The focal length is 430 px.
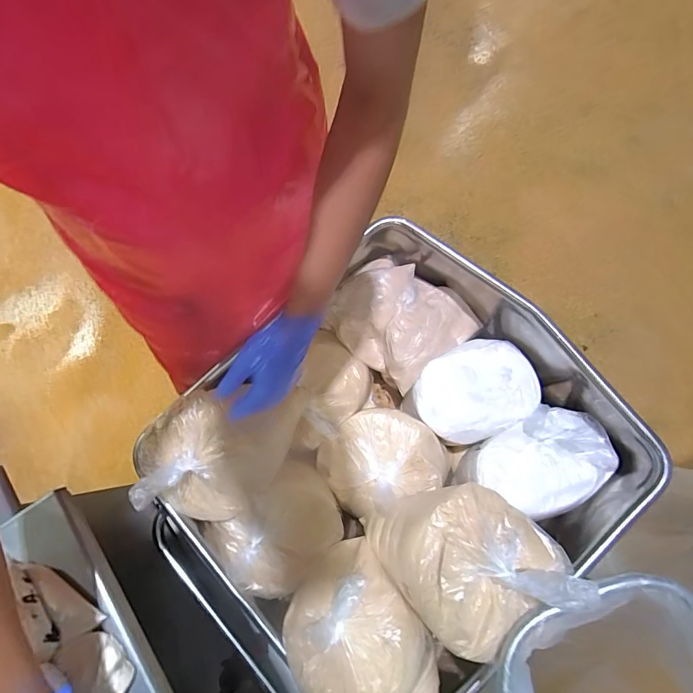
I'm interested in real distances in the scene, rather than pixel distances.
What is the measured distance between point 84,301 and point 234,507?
1.25 meters

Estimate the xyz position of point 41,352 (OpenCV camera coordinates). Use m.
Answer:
(-1.153, 0.022, 1.563)

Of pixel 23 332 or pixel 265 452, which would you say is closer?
pixel 265 452

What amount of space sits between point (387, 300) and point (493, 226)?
37.10 inches

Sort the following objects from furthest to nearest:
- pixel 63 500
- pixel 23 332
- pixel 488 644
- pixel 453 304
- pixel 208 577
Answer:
pixel 23 332
pixel 453 304
pixel 208 577
pixel 488 644
pixel 63 500

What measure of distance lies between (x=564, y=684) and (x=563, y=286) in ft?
3.86

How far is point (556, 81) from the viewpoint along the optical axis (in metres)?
1.79

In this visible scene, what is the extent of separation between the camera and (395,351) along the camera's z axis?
859 millimetres

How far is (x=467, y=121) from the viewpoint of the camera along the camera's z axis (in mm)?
1763

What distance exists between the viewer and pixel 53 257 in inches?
63.75

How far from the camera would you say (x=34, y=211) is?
1.63m

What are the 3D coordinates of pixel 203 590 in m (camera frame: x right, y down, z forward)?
(-0.258, 0.438, 0.753)

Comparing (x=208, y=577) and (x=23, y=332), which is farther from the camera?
(x=23, y=332)

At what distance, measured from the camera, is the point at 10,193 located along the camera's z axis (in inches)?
64.01

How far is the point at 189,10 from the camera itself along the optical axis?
0.717 ft

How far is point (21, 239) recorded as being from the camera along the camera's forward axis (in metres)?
1.61

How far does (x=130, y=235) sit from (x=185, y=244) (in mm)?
60

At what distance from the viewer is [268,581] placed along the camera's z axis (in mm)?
715

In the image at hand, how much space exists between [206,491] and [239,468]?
84 mm

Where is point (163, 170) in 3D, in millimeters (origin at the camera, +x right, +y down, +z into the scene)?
(-133, -127, 305)

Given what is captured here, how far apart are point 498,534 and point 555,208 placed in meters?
1.41

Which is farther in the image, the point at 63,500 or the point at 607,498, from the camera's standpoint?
the point at 607,498

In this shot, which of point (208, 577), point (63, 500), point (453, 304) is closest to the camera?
point (63, 500)
